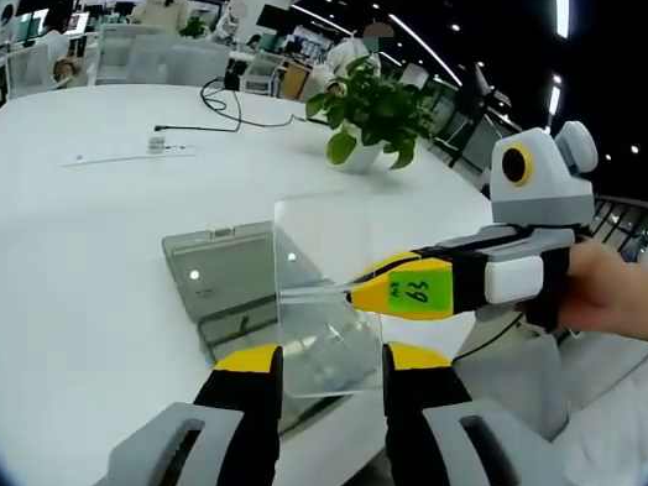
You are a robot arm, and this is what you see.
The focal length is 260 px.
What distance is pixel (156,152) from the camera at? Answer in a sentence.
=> I'd say 0.41 m.
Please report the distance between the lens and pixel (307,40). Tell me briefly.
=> Roughly 4.04 m from the viewpoint.
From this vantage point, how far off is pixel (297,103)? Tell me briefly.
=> Looks like 1.18 m.
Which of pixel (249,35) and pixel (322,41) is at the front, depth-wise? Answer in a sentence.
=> Pixel (249,35) is the nearer one.
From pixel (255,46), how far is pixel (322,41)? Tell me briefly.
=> Somewhere around 1.98 m.
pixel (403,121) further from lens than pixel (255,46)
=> no
